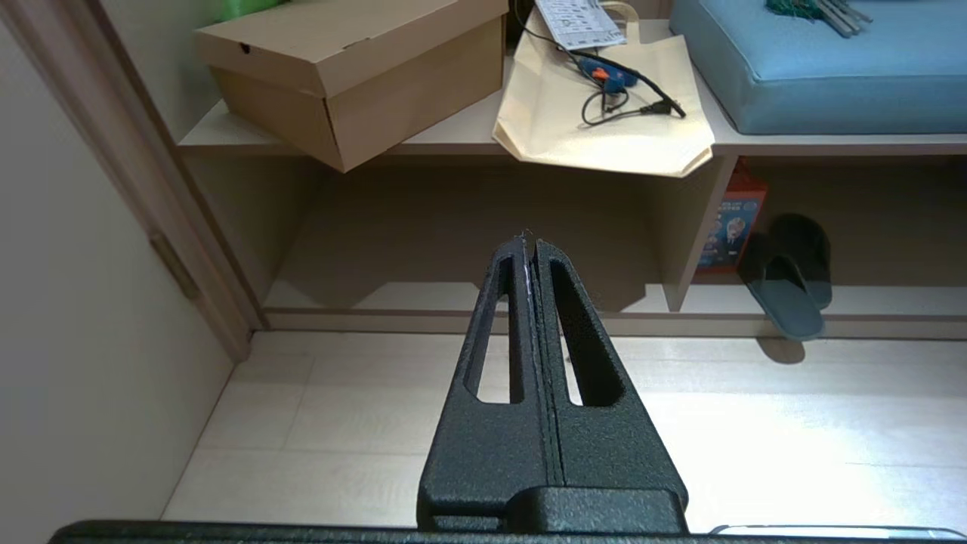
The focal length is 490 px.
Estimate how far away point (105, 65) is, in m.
0.64
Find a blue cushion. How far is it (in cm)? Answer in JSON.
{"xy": [801, 80], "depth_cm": 64.2}
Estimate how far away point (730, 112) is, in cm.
72.3
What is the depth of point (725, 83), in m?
0.74
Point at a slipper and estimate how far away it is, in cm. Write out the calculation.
Position in the image: (770, 274)
Edge pixels: (759, 303), (801, 274)
Size in pixels = sqrt((801 - 759)^2 + (303 - 274)^2) = 51 px
Real size: about 9.4 cm
Depth = focal length * real size / size in pixels = 490 * 9.4 / 51 = 90.3 cm
